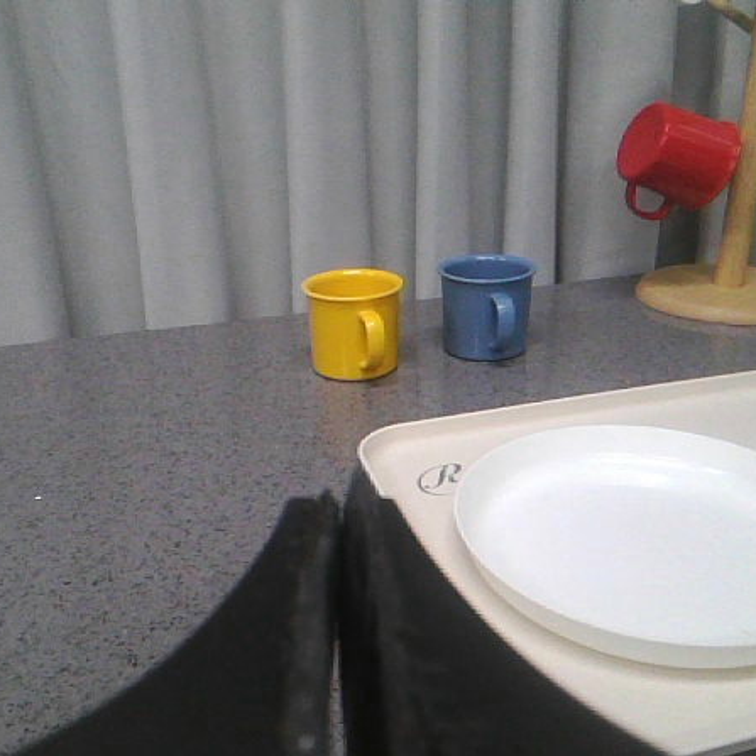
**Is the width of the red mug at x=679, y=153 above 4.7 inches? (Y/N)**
N.

